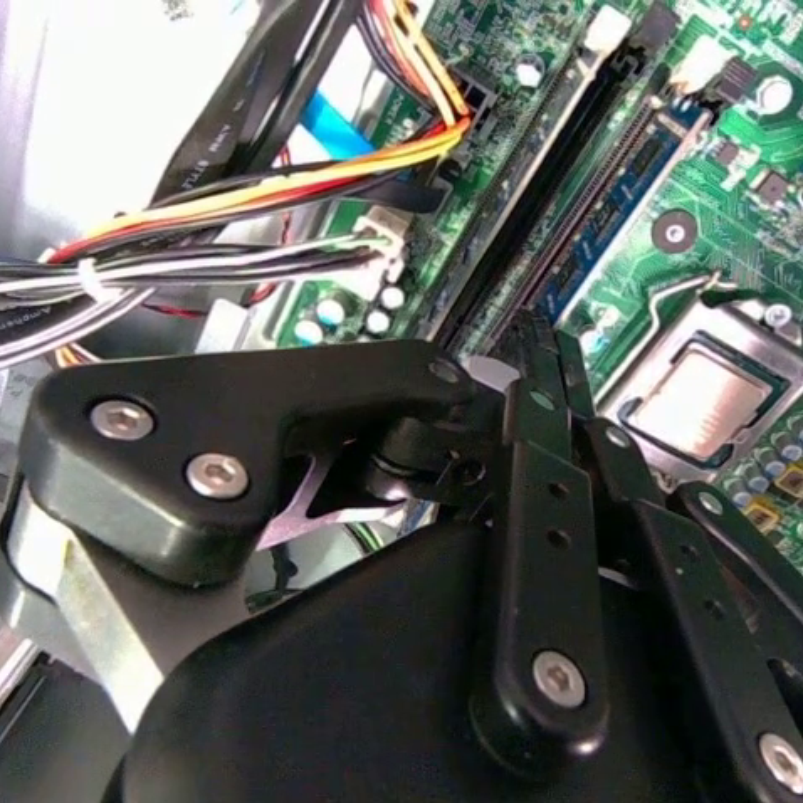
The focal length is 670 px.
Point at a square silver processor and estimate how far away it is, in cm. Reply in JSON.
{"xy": [704, 398], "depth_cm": 19.6}
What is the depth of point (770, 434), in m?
0.21
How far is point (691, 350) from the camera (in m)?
0.19
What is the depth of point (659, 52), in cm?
14.5
